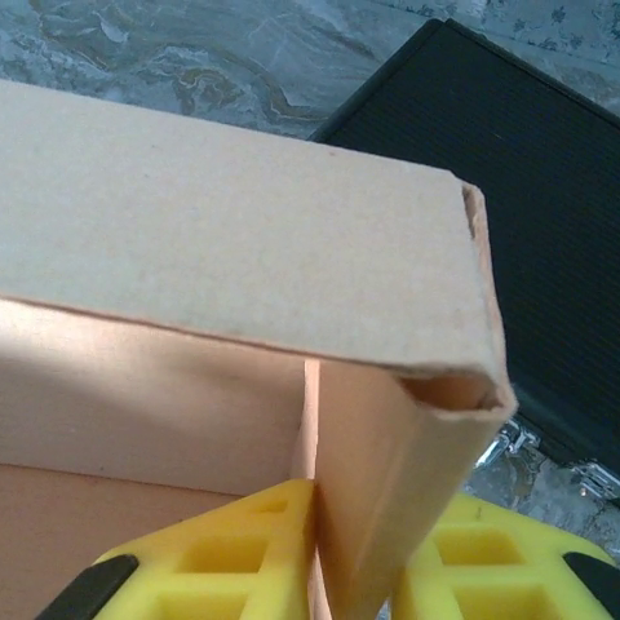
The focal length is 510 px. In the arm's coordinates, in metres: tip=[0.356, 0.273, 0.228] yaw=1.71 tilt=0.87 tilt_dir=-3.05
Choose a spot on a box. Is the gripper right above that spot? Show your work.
Box: pixel (190, 313)
Where the gripper would land: (351, 501)
Gap right in the picture: about -0.017 m
Gap up in the picture: about 0.013 m
Picture right, in the arm's axes = (cos(yaw), sin(yaw)) = (cos(1.71), sin(1.71)) = (-0.139, 0.990)
Picture up, in the arm's axes = (-sin(yaw), cos(yaw)) = (-0.990, -0.139)
Move = gap right * picture right + gap up * picture up = -0.017 * (-0.139, 0.990) + 0.013 * (-0.990, -0.139) = (-0.011, -0.019) m
New position = tip + move = (0.356, 0.273) + (-0.011, -0.019) = (0.345, 0.254) m
Distance to move = sqrt((-0.011)^2 + (-0.019)^2) = 0.022 m
Lined up (within 0.02 m)? 0.022 >= 0.02, so no
